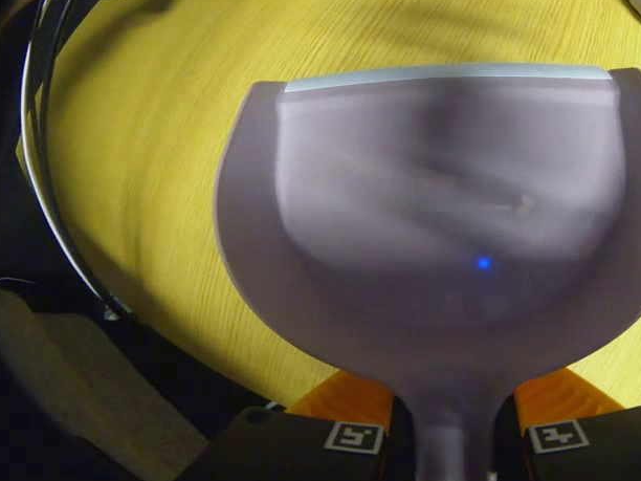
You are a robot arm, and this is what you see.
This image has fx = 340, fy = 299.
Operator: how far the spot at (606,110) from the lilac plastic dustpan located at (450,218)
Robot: 0.102 metres.
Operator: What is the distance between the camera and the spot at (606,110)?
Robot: 0.104 metres.
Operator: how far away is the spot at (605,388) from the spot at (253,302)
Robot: 0.211 metres.
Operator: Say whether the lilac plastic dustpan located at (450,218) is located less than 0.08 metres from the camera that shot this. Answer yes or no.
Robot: No.
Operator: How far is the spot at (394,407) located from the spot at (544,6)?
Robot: 0.280 metres.
